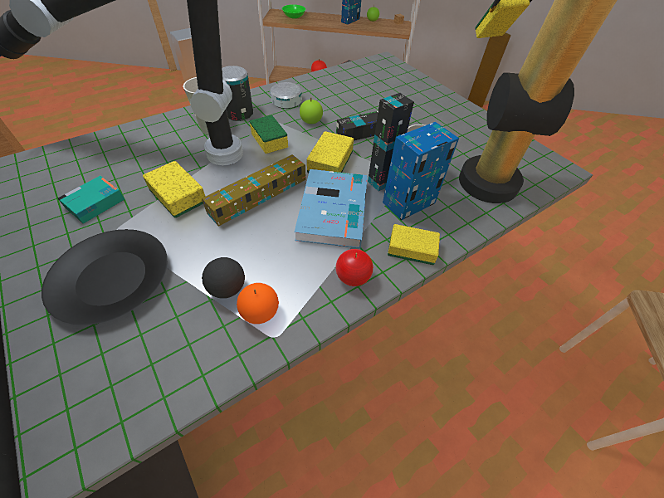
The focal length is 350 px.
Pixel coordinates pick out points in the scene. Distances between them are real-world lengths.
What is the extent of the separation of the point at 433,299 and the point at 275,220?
1.195 meters

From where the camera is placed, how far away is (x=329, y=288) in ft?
1.988

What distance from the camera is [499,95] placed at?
0.640 m

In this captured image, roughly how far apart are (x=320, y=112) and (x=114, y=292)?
61.3 centimetres

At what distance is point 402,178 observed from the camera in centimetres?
64.9

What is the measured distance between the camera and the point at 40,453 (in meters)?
0.440

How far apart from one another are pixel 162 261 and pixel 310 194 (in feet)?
0.984

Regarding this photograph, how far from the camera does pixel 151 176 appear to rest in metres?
0.707

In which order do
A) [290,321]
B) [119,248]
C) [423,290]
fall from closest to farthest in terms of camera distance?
1. [290,321]
2. [119,248]
3. [423,290]

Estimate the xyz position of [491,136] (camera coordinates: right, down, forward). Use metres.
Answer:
(0.317, -0.223, 0.698)

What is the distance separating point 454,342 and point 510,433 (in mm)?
388

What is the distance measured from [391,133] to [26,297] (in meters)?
0.680

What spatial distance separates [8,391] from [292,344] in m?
0.408

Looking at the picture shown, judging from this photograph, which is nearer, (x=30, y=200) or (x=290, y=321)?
(x=290, y=321)

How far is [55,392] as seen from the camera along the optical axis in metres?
0.485

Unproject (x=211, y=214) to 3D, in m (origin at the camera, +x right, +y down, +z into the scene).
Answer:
(-0.233, -0.066, 0.678)

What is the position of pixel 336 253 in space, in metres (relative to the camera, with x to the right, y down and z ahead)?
(0.008, 0.008, 0.653)

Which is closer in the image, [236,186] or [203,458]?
[236,186]

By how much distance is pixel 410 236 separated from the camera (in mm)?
644

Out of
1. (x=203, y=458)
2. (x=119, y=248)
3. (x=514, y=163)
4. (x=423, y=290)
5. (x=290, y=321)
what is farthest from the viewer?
(x=423, y=290)

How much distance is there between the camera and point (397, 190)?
677 mm

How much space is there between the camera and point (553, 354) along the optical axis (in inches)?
60.48

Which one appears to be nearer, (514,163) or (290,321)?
(290,321)
